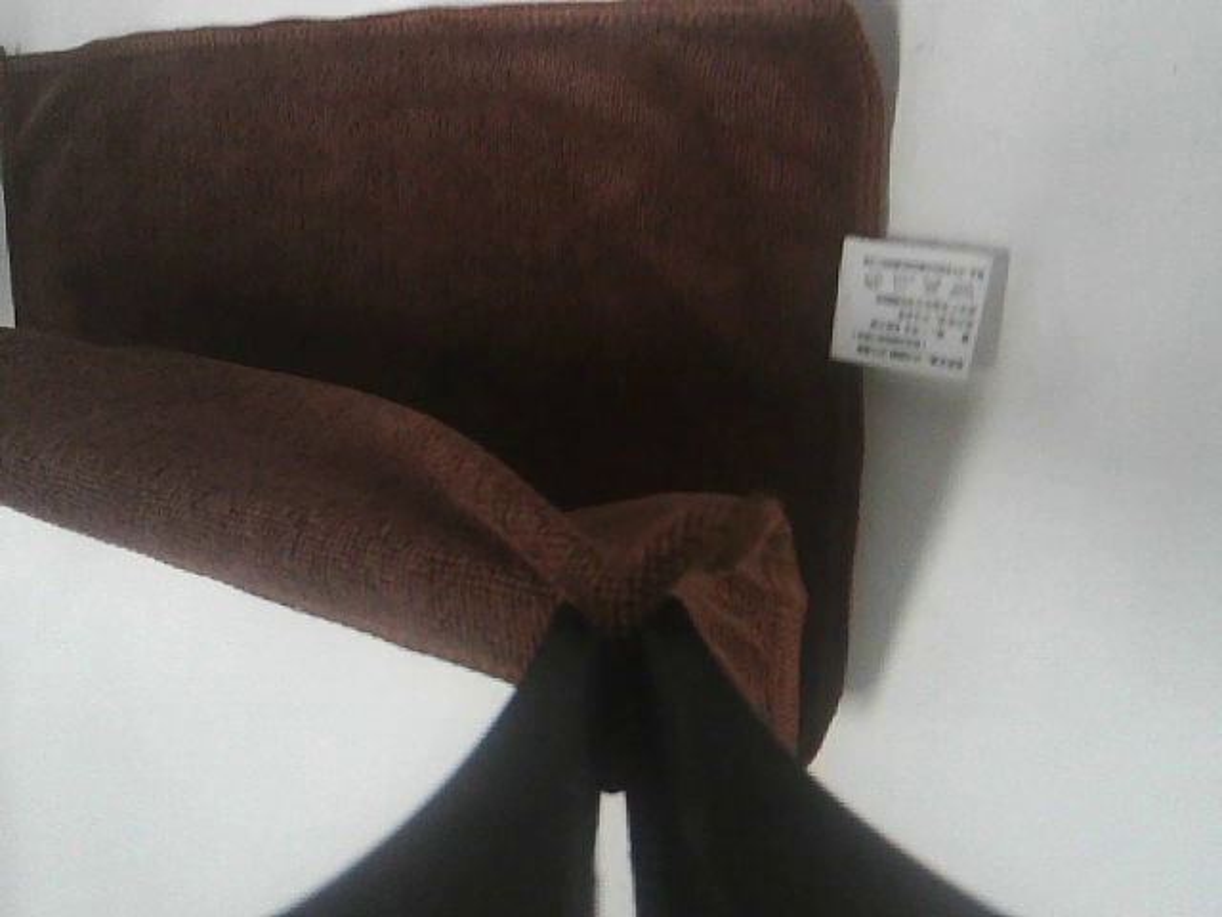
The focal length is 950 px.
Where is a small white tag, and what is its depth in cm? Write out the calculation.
Location: (917, 304)
Edges: (837, 295), (998, 317)
Size in the image = √((998 - 837)² + (317 - 295)²) = 162 px
Actual size ≈ 3.3 cm
Depth = focal length × actual size / size in the image = 950 × 3.3 / 162 = 19.4 cm
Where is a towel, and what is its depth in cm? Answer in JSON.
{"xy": [459, 251], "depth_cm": 25.1}
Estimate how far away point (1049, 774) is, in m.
0.208
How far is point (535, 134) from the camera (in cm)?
23.6
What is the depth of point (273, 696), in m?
0.318
